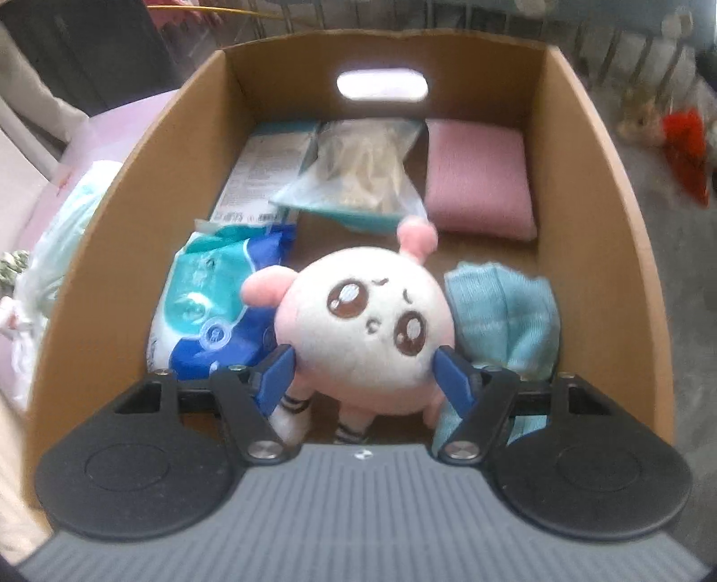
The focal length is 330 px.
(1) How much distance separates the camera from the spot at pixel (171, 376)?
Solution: The spot at pixel (171, 376) sits about 8 cm away.
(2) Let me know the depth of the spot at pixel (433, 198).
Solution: 24 cm.
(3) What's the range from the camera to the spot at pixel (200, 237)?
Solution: It's about 23 cm away.
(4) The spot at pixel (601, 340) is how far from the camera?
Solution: Roughly 14 cm from the viewpoint.
